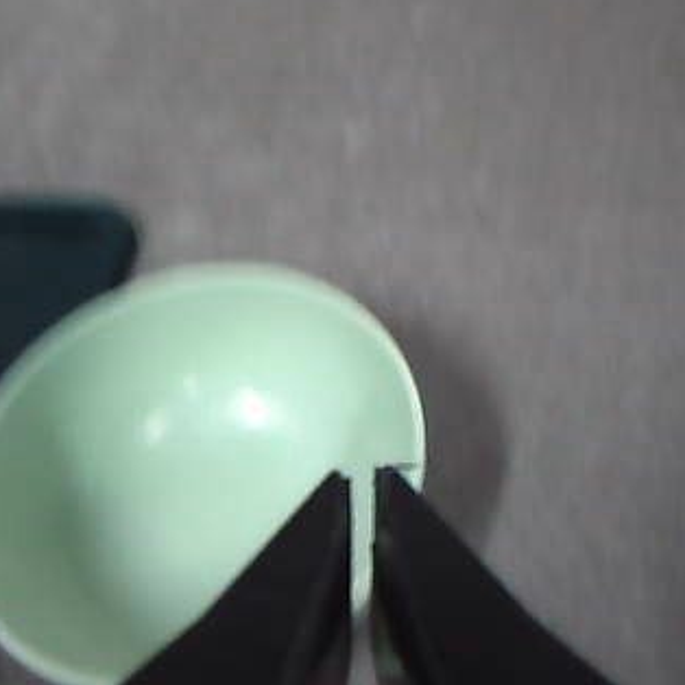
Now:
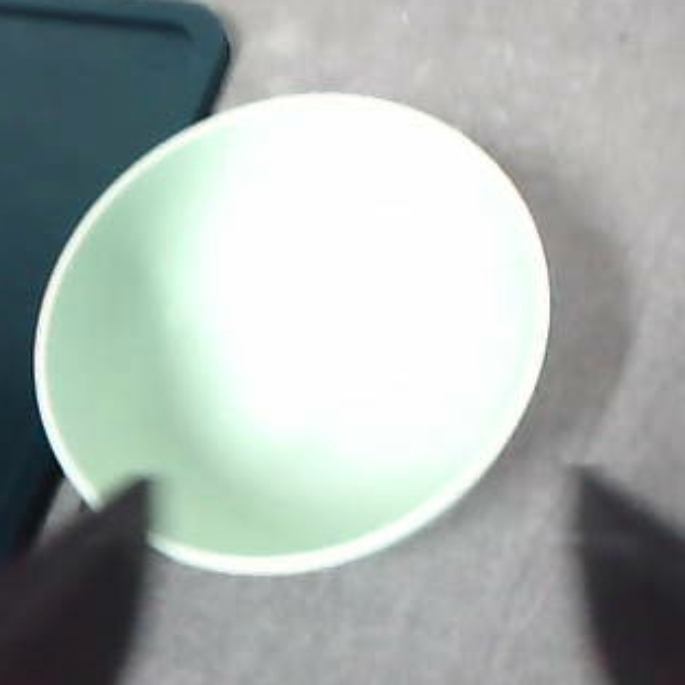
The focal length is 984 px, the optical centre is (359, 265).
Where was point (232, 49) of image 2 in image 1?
[138, 238]
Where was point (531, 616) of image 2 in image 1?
out of view
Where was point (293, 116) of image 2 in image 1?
[195, 285]
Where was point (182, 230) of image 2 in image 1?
[92, 394]
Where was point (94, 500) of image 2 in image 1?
[8, 640]
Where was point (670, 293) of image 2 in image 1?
[536, 428]
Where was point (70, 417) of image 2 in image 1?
out of view
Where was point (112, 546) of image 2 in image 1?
on the gripper
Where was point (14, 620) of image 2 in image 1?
on the gripper
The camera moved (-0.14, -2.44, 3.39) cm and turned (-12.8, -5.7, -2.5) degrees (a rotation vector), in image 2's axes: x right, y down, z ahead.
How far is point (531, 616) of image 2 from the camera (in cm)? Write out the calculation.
Match in image 1: out of view, so can't triangulate
Depth: about 26.1 cm
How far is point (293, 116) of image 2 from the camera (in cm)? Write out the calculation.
Match in image 1: (195, 285)
Lens distortion: small
Without the rotation = (195, 285) rotated by (12.8, 5.7, 2.5) degrees = (296, 58)
Parallax in y = 58 - 116 = -58 px
Pixels from centre = 58 - 265 = -207 px
Depth = (focal length * move down - pixels from centre * move ahead) / parallax = (984 * (-2.44) - (-207) * 3.39) / (-58) = (-2400.96 - (-701.73)) / (-58) = -1699.23 / (-58) = 29.3 cm
